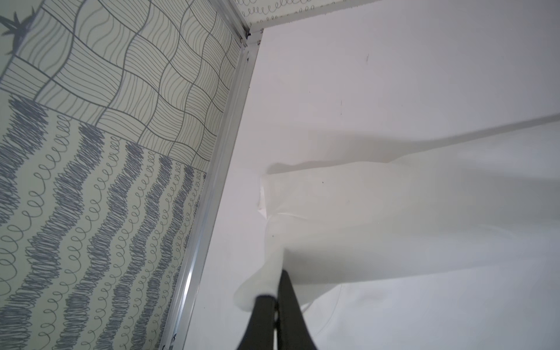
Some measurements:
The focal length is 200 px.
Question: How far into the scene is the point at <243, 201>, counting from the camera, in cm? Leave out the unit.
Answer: 33.9

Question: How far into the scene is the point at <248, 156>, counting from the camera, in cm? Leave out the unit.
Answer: 36.0

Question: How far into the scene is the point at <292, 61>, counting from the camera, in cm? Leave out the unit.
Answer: 37.3

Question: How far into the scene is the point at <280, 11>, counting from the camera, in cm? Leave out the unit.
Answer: 42.7

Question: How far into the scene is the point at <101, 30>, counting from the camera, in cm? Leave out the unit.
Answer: 25.9

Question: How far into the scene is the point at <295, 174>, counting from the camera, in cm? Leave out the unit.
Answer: 30.8

